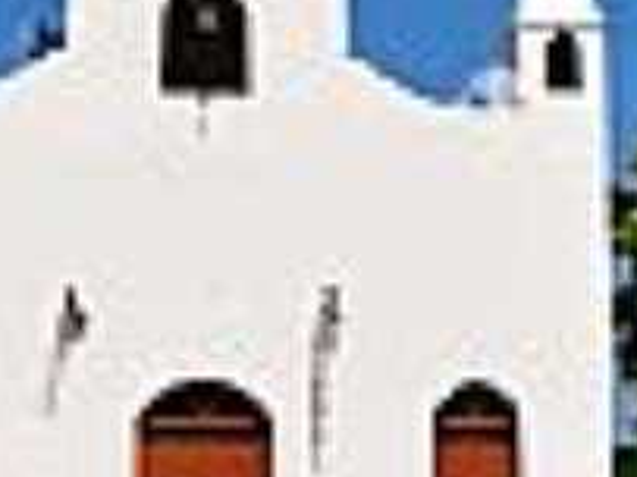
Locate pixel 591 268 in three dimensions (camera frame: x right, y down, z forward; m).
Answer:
(3.03, 0.33, 34.93)

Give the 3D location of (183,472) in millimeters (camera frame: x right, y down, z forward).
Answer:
(-1496, 2594, 34679)

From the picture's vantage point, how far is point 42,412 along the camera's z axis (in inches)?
1355

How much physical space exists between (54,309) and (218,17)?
3916 millimetres

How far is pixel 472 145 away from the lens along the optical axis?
35.2 m

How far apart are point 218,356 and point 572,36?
17.9 ft

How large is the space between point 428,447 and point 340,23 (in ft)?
16.1

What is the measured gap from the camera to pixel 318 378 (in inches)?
1364

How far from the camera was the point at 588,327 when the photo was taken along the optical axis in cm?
3489

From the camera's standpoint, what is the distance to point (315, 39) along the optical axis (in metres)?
35.4

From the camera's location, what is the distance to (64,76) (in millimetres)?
35098

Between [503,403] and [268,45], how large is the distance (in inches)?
190

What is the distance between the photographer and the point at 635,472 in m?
79.8

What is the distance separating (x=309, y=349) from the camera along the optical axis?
34686 mm

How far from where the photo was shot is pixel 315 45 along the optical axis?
116 feet

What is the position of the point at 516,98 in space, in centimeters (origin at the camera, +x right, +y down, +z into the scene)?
(224, -159, 3568)

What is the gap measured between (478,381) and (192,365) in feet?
10.4

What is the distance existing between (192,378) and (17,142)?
130 inches
